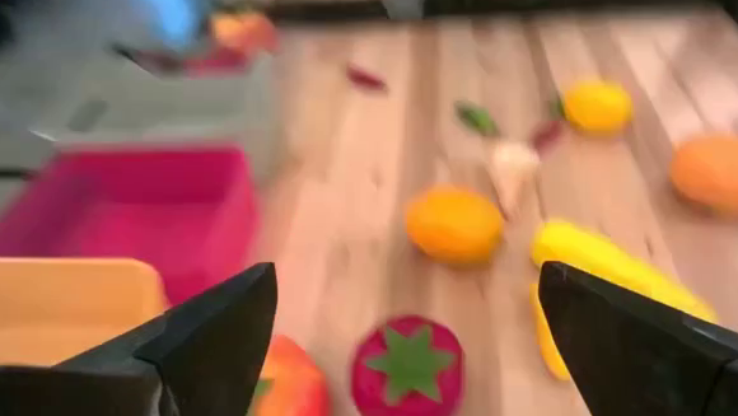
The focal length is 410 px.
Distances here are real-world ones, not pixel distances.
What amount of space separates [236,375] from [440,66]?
0.498 metres

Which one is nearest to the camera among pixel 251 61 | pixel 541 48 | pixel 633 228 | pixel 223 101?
pixel 633 228

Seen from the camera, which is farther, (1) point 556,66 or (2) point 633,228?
(1) point 556,66

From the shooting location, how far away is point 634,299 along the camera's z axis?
0.080 m

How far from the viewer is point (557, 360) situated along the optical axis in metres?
0.259

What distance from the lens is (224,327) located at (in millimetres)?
78

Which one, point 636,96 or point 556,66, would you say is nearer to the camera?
point 636,96

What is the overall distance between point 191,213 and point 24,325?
150mm

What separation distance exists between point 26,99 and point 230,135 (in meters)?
2.769

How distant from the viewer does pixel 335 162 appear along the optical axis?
0.421 meters

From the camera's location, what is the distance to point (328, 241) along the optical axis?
356mm

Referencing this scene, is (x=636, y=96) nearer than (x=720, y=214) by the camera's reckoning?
No

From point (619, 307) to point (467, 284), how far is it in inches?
9.50

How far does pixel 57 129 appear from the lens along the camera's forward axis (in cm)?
37.8

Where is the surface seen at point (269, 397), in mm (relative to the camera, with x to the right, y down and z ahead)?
(-52, 98, 212)

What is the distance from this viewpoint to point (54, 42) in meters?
2.815

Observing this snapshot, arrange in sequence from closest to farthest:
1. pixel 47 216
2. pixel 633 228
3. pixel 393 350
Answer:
pixel 393 350, pixel 633 228, pixel 47 216

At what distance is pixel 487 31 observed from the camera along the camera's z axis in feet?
1.849

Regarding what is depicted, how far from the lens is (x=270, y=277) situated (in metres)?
0.102

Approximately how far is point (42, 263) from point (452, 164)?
0.331m

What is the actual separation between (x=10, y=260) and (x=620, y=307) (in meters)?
0.337

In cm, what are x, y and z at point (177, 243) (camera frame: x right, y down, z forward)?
(-17.2, 3.2, 36.9)

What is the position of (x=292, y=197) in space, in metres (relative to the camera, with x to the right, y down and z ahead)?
(-0.073, -0.010, 0.394)
